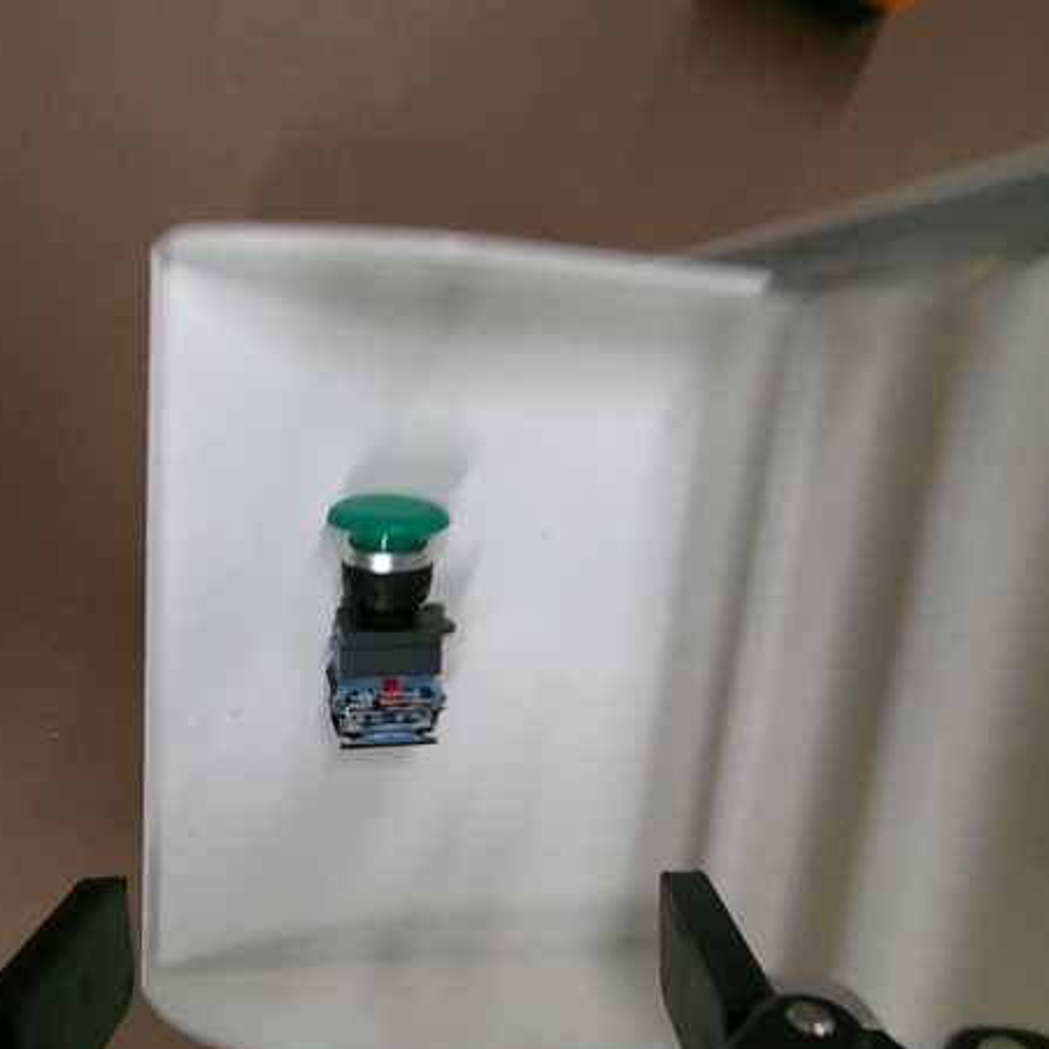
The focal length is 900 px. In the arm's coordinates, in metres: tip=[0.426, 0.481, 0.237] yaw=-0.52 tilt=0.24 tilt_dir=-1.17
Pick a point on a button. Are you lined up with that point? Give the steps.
Button: at (389, 587)
Where the gripper would land: (340, 658)
Error right in the picture ≈ 0.016 m
Error up in the picture ≈ 0.021 m
Picture right, in the arm's axes = (cos(yaw), sin(yaw)) = (cos(-0.52), sin(-0.52)) = (0.868, -0.497)
Picture up, in the arm's axes = (-sin(yaw), cos(yaw)) = (0.497, 0.868)
Move = error right × picture right + error up × picture up = 0.016 × (0.868, -0.497) + 0.021 × (0.497, 0.868) = (0.024, 0.010) m
Target = tip + move = (0.426, 0.481) + (0.024, 0.010) = (0.450, 0.491) m
Distance to move = √(0.024² + 0.010²) = 0.026 m
Lined up (within 0.02 m)? 0.026 ≥ 0.02, so no
